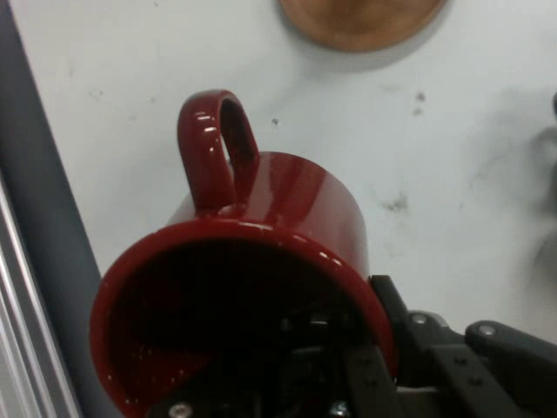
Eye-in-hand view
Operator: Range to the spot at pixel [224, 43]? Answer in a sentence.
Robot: Relative to the camera, the spot at pixel [224, 43] sits at a depth of 46.9 centimeters.
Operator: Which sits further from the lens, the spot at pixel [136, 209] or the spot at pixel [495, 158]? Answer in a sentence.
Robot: In this photo, of the spot at pixel [495, 158] and the spot at pixel [136, 209], the more distant one is the spot at pixel [136, 209].
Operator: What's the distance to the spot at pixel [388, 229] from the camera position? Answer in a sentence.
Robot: Relative to the camera, the spot at pixel [388, 229] sits at a depth of 41.3 centimeters.
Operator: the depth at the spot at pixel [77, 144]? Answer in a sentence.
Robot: The z-distance from the camera to the spot at pixel [77, 144] is 50.5 centimeters.
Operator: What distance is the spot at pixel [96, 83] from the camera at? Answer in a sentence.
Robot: The estimated depth of the spot at pixel [96, 83] from the camera is 50.4 centimeters.
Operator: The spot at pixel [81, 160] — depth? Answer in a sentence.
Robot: The photo places the spot at pixel [81, 160] at a depth of 50.2 centimeters.
